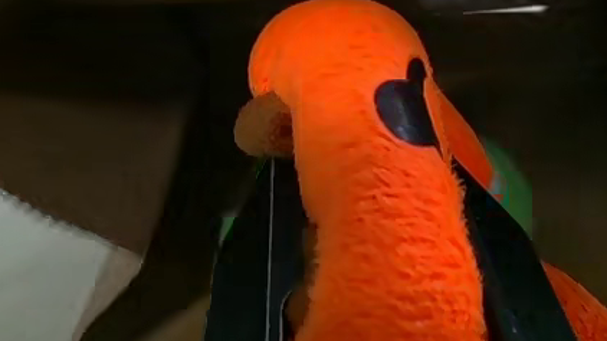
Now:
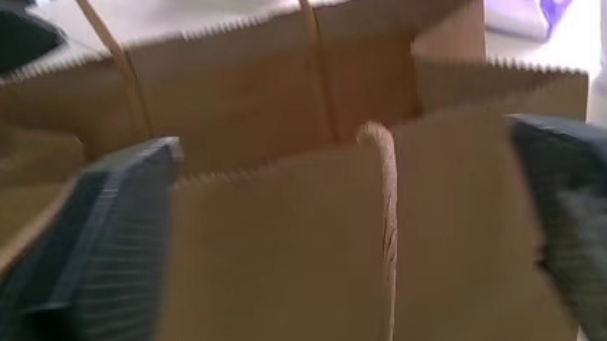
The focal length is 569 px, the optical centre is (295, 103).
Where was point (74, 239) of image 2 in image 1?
on the gripper
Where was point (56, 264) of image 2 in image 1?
on the gripper
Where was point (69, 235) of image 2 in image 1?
on the gripper
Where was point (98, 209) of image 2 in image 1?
on the gripper
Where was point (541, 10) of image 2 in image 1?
out of view
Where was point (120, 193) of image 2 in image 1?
on the gripper
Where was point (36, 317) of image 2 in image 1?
on the gripper
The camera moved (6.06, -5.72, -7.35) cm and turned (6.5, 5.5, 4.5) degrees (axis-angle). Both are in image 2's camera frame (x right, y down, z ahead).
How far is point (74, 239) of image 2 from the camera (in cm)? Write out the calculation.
In image 1: it moves with the camera, so can't triangulate
Depth by eye ≈ 7.0 cm
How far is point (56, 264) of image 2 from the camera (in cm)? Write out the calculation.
In image 1: it moves with the camera, so can't triangulate
Depth by eye ≈ 6.7 cm
